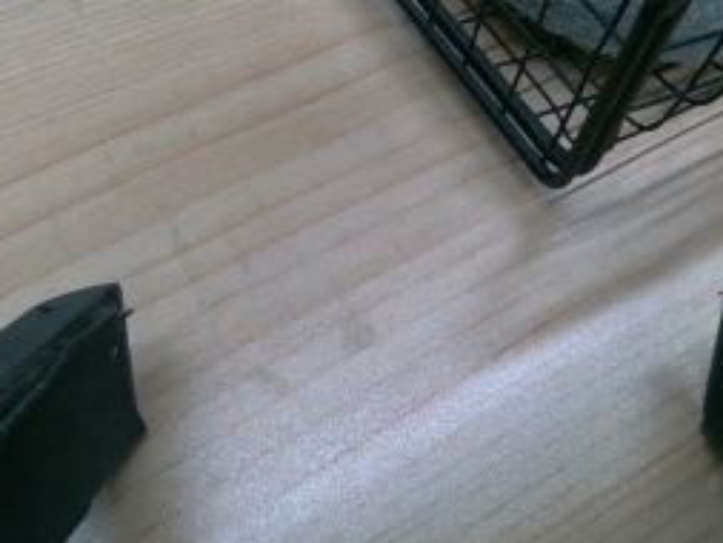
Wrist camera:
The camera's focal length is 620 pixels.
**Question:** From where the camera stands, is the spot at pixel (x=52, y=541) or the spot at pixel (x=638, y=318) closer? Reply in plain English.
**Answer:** the spot at pixel (x=52, y=541)

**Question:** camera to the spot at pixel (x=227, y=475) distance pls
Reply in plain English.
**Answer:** About 0.096 meters from the camera.

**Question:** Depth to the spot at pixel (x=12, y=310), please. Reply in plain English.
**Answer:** Depth: 0.109 meters.

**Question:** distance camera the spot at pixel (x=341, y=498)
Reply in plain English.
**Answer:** 0.095 meters, roughly.

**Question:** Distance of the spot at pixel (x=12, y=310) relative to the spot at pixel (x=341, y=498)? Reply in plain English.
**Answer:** About 0.066 meters apart.

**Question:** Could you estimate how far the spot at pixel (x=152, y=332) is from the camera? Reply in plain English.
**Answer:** I'd say 0.107 meters.

